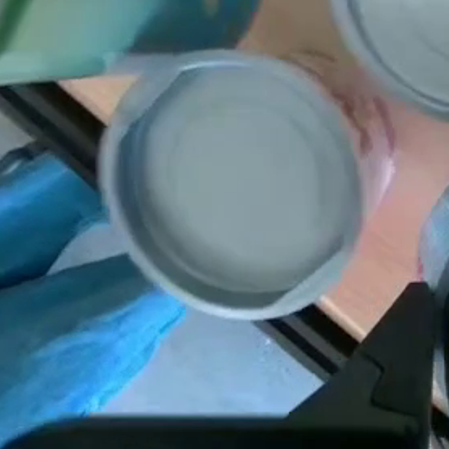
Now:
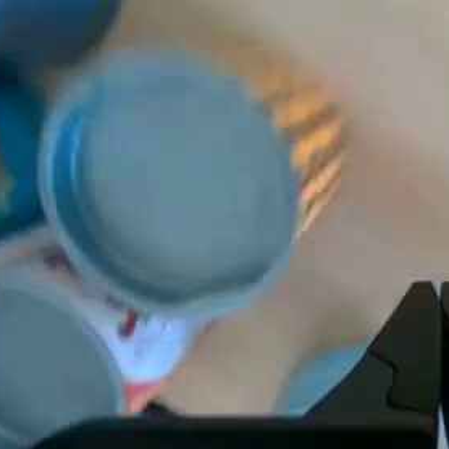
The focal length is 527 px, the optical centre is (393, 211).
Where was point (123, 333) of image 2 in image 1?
[358, 150]
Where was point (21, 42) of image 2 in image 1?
out of view
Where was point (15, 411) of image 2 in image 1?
[202, 236]
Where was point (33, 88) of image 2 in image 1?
out of view
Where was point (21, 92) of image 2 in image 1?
out of view
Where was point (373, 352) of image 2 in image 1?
on the gripper
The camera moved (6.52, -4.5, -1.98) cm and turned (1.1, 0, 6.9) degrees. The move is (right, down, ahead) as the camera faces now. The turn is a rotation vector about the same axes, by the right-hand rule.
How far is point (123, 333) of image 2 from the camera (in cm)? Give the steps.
Same point in image 1: (358, 150)
Lens distortion: small
Without the rotation = (358, 150) rotated by (-1.1, 0, -6.9) degrees = (352, 165)
Shift in x = 352 − 123 = 229 px
Pixels from centre = 352 − 393 = -41 px
Depth = (focal length × move right − pixels from centre × move ahead) ÷ shift = (527 × 6.52 − (-41) × (-1.98)) ÷ 229 = (3436.04 − 81.18) ÷ 229 = 3354.86 ÷ 229 = 14.7 cm
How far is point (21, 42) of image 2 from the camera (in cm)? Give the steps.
Same point in image 1: out of view, so can't triangulate
Estimated depth ≈ 13.7 cm
